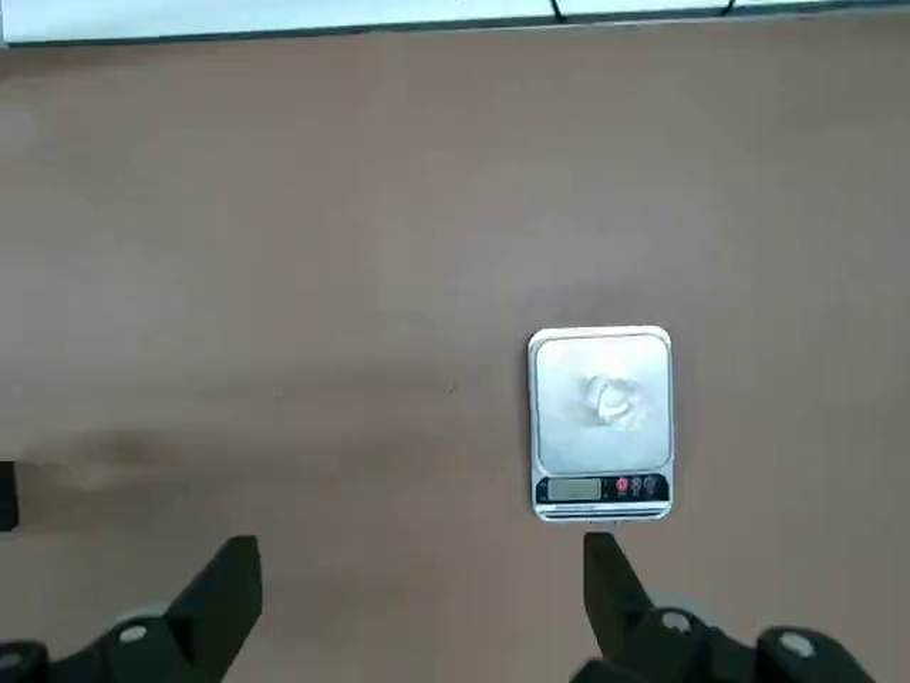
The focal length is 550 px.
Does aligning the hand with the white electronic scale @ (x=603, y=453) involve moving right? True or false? true
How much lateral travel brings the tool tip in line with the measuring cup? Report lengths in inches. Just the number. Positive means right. 6.7
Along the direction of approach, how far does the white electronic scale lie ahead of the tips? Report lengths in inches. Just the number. 15.7
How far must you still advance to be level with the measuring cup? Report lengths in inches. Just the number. 15.6
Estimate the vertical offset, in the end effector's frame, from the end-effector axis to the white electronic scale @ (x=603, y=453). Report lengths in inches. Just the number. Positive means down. 4.1
